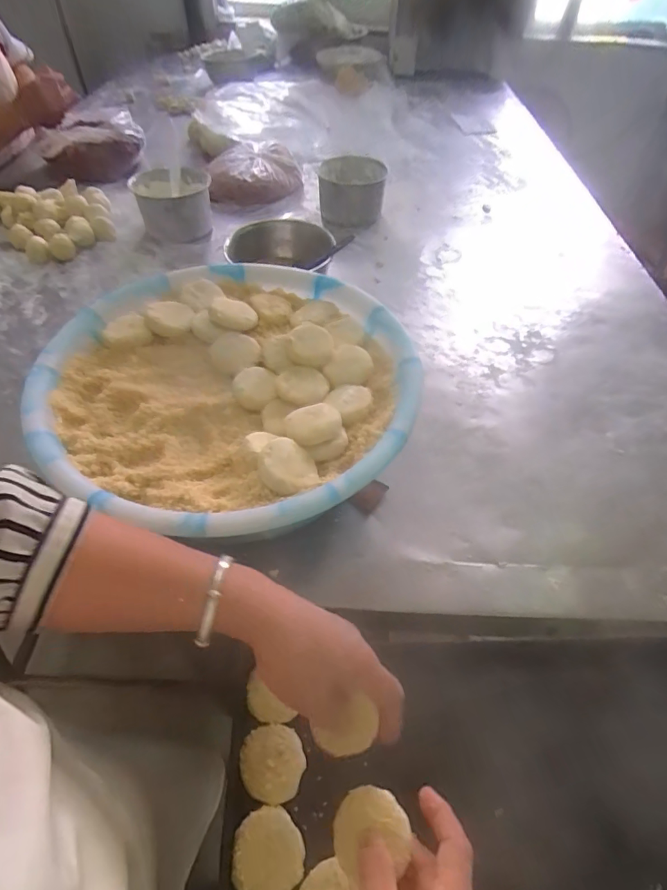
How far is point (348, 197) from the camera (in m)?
0.93
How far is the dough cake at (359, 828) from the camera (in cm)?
34.3
